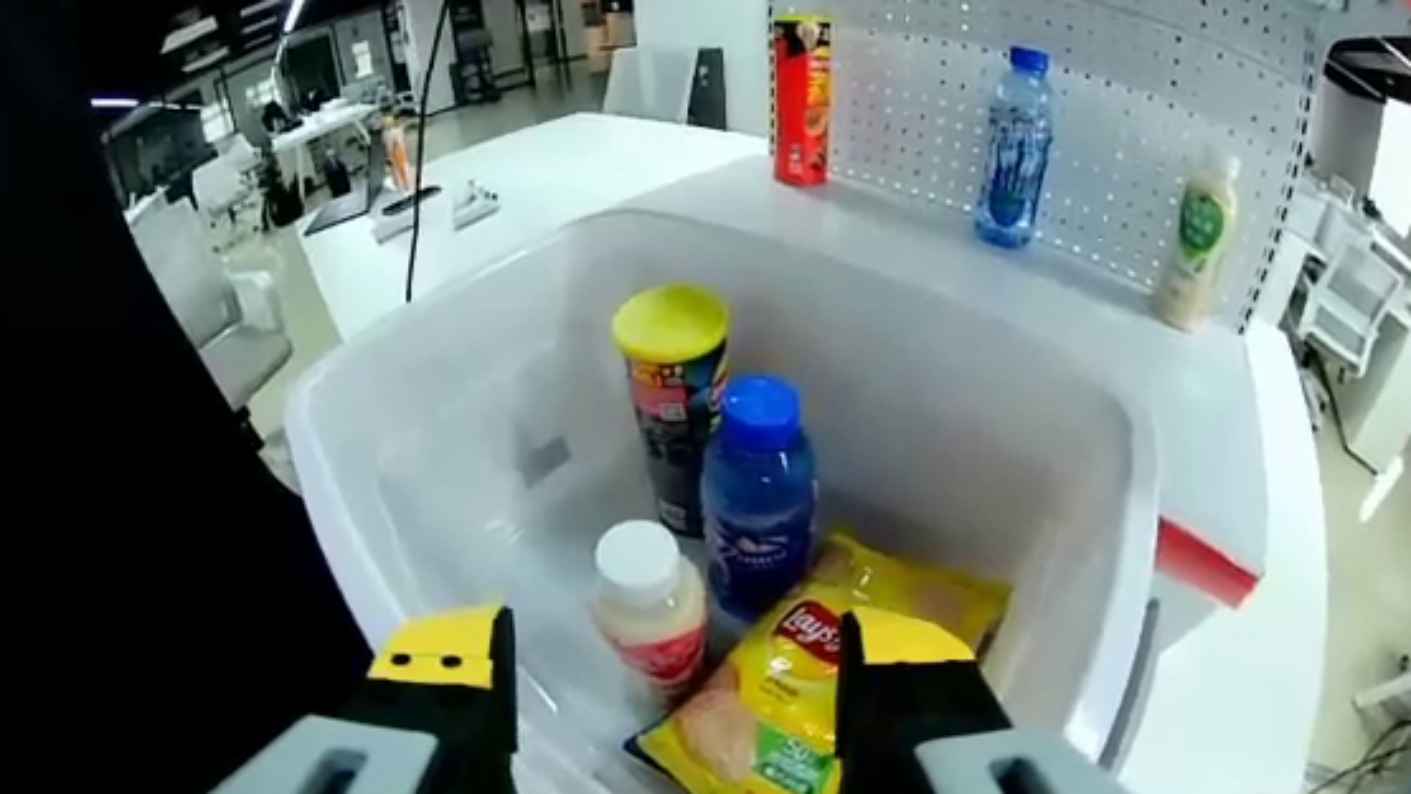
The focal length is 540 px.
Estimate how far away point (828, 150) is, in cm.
66.3
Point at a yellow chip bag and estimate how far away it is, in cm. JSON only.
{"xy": [787, 724], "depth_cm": 20.9}
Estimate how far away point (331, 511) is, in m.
0.19
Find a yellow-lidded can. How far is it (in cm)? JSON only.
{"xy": [671, 391], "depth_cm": 32.0}
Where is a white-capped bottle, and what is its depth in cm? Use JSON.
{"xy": [653, 612], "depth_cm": 23.2}
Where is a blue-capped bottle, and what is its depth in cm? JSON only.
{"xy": [760, 493], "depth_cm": 27.3}
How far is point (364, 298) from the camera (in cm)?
85.5
